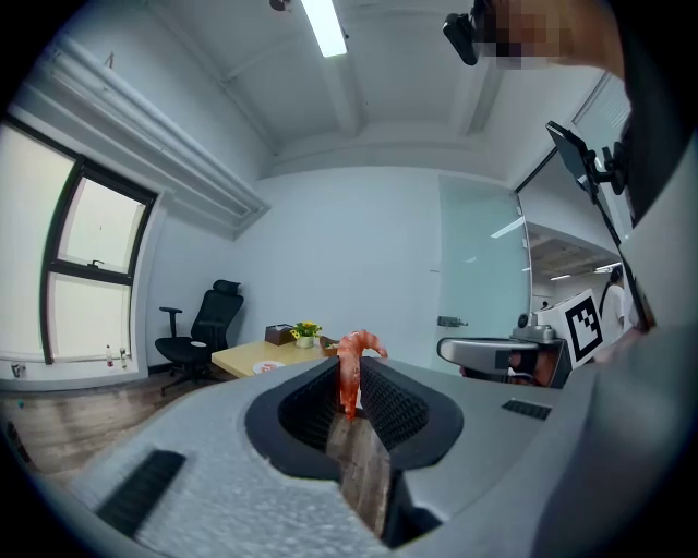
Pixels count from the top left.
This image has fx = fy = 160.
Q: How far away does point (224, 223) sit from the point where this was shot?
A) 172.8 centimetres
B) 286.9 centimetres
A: A
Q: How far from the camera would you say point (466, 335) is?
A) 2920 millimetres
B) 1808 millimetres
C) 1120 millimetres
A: C
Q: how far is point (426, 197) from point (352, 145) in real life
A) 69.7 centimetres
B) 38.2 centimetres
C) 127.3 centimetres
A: C
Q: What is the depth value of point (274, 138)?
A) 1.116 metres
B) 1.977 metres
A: B
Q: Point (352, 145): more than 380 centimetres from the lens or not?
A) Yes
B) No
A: B
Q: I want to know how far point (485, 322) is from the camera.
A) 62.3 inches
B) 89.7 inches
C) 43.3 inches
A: C
